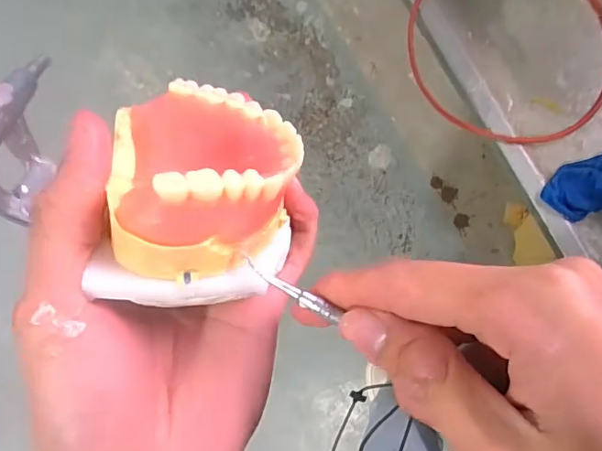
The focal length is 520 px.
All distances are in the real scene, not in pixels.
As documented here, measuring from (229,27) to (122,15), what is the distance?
31.4 centimetres

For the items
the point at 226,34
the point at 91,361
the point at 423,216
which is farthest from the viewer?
the point at 226,34

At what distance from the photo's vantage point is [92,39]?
5.327ft

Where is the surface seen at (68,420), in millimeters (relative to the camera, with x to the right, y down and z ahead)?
(-65, 56, 152)

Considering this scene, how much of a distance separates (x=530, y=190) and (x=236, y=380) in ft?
1.602

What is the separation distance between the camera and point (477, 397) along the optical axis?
13.2 cm

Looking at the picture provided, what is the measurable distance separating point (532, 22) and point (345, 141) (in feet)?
2.683

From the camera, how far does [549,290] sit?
4.64 inches

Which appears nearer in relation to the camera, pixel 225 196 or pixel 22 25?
pixel 225 196

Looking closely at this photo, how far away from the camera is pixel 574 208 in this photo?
536 mm

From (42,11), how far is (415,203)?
1151 millimetres

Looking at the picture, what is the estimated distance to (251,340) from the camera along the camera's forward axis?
183mm

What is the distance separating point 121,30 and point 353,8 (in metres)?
0.723

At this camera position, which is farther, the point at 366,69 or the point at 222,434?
the point at 366,69

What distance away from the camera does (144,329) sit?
18.7 cm

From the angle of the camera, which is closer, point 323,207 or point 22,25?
point 323,207

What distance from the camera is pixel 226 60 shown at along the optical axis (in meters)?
1.498

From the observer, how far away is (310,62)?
1.437 m

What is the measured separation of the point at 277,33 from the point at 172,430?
1.411 m

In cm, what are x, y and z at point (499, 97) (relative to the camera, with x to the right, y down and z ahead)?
(22.2, -13.9, 57.9)

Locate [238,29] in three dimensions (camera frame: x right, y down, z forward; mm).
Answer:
(-148, -497, 1499)

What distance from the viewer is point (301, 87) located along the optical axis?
1437 mm

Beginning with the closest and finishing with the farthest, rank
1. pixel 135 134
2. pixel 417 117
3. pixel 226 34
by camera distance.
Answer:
pixel 135 134
pixel 417 117
pixel 226 34
